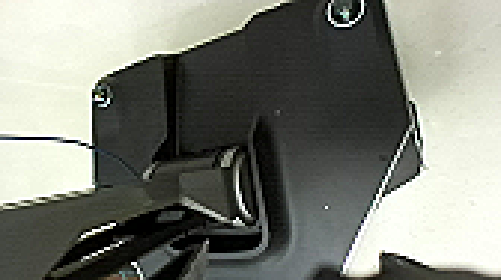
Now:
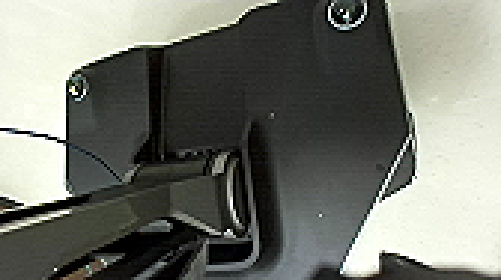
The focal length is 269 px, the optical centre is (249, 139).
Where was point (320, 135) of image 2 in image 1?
[323, 129]
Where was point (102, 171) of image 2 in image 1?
[124, 171]
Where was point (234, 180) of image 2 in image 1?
[240, 174]
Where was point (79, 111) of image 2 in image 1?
[104, 118]
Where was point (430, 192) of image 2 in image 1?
[445, 184]
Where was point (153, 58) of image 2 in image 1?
[168, 65]
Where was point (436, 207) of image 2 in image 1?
[452, 199]
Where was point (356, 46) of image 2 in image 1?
[355, 42]
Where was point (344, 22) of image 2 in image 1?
[343, 20]
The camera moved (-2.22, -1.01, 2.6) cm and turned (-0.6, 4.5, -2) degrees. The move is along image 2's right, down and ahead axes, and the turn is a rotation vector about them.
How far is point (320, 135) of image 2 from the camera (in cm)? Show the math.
In image 1: (323, 129)
Lens distortion: small
With the camera's turn undone = (323, 129) rotated by (0.6, -4.5, 2) degrees = (301, 129)
Parallax in x = 301 - 320 = -19 px
Pixels from centre = 301 - 249 = 52 px
Depth = (focal length * move right - pixels from centre * move ahead) / parallax = (269 * (-2.22) - 52 * 2.6) / (-19) = (-597.18 - 135.2) / (-19) = -732.38 / (-19) = 38.5 cm
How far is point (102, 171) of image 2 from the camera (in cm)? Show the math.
In image 1: (124, 171)
Lens distortion: small
With the camera's turn undone = (124, 171) rotated by (0.6, -4.5, 2) degrees = (96, 164)
Parallax in y = 164 - 171 = -7 px, too small to triangulate
Estimated depth ≈ 53.1 cm
